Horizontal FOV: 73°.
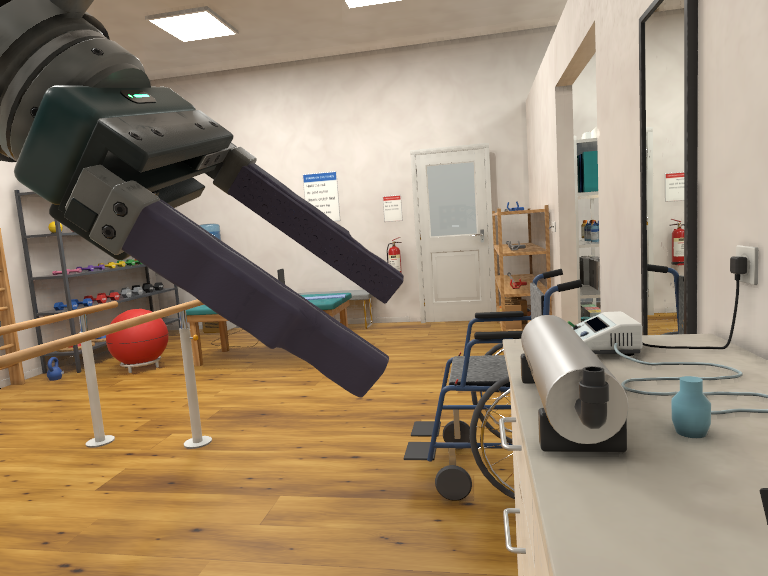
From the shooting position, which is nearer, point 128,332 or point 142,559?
point 142,559

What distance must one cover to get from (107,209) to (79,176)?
14mm

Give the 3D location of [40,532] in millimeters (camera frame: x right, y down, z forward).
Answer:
(-1481, 1054, 2216)

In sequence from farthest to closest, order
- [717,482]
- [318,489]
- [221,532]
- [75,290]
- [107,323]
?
[107,323]
[75,290]
[318,489]
[221,532]
[717,482]

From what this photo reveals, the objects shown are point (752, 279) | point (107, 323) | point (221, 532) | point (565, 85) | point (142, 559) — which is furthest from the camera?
point (107, 323)

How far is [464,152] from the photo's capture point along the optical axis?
5.893m

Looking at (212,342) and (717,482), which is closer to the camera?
(717,482)

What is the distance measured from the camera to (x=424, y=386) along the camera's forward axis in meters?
3.820

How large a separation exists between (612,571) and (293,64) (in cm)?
657.3

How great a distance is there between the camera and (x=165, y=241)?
17.0cm

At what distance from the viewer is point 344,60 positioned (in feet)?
20.005

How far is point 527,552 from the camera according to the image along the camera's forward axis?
1083 mm

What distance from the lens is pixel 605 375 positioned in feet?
2.301

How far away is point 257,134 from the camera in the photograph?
6.403 m

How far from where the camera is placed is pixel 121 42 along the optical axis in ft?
17.270

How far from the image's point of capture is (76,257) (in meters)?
5.564

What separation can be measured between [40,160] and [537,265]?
552.7 centimetres

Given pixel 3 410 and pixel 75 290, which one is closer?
pixel 3 410

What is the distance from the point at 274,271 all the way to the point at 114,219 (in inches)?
258.70

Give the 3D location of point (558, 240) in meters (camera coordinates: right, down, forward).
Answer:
(1.335, -0.363, 3.932)

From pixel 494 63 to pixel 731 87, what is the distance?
505.3cm

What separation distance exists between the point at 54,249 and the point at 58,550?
4.084 meters

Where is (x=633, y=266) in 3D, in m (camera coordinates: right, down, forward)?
(0.998, -0.086, 2.056)
